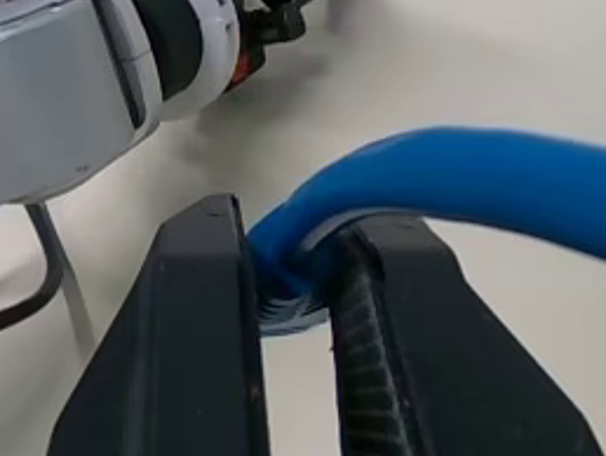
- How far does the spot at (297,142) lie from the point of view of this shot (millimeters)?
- 302 mm or so.
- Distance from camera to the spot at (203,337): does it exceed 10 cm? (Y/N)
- N.
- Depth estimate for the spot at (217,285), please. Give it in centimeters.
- The camera is 7.6 cm from the spot at (217,285).
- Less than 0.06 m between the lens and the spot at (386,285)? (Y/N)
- N.
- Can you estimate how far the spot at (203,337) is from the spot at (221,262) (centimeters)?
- Somewhere around 1.0 cm.
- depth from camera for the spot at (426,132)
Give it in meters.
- 0.066 m or so.
